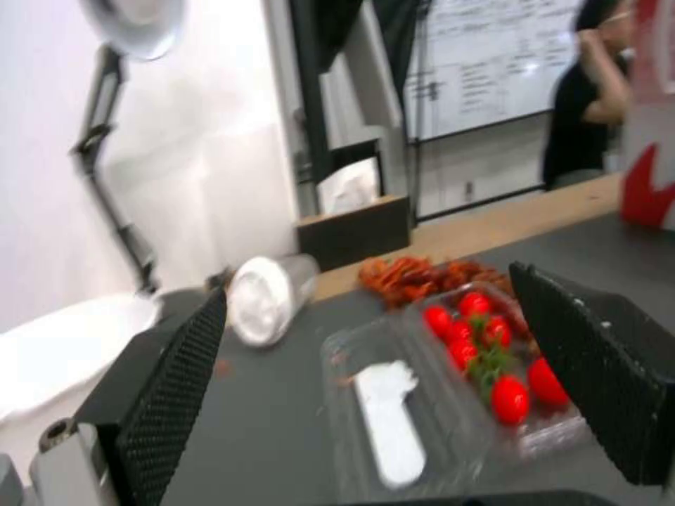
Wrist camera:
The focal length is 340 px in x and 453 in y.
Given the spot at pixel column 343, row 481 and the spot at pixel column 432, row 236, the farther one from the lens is the spot at pixel column 432, row 236.
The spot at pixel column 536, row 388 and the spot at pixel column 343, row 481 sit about 159 mm from each other.
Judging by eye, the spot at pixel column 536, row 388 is 267 mm from the camera.
